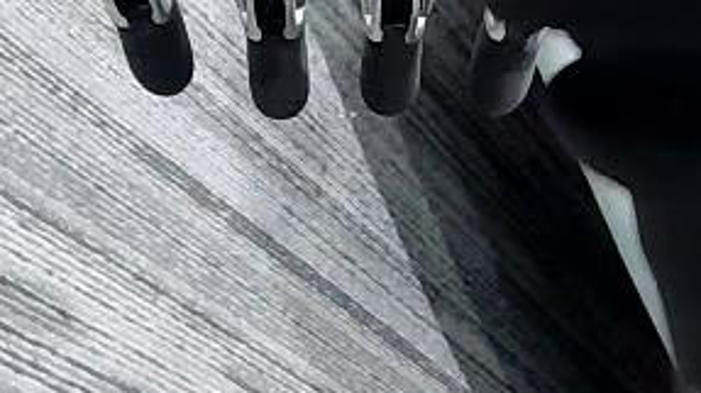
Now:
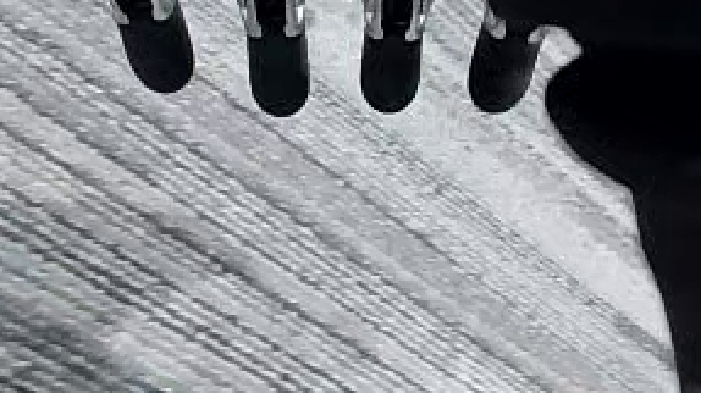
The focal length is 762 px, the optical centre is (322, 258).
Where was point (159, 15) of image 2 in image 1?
on the gripper
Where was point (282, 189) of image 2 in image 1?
out of view
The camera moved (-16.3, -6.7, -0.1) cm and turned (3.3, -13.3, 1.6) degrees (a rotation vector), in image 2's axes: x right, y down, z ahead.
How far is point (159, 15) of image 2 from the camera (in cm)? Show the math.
Match in image 1: it moves with the camera, so can't triangulate
Depth ≈ 14.7 cm
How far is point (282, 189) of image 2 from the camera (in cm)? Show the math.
Match in image 1: out of view, so can't triangulate
Depth ≈ 30.3 cm
